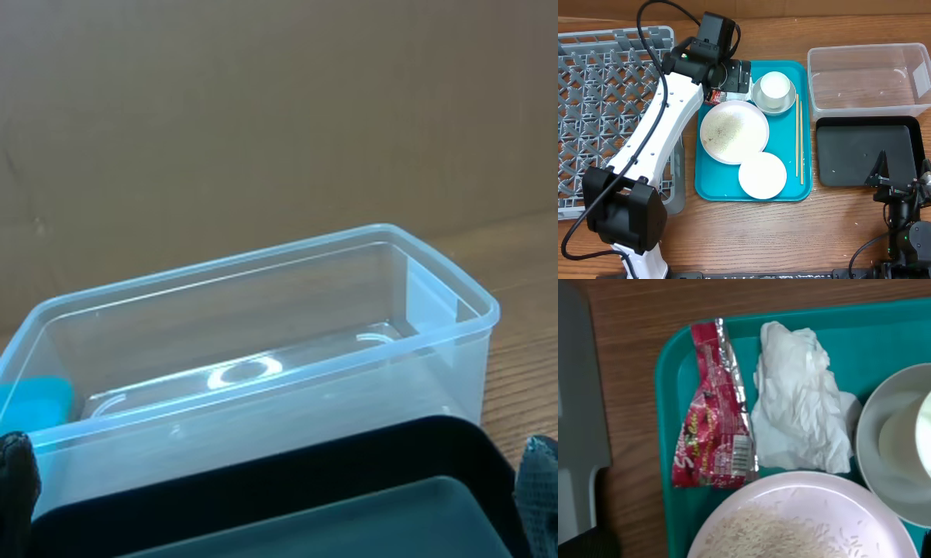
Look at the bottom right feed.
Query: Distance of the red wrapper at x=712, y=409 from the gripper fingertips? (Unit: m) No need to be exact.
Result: 0.18
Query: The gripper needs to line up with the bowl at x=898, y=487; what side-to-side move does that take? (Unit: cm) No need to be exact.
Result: right by 10
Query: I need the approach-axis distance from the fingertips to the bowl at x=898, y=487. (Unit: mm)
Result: 136
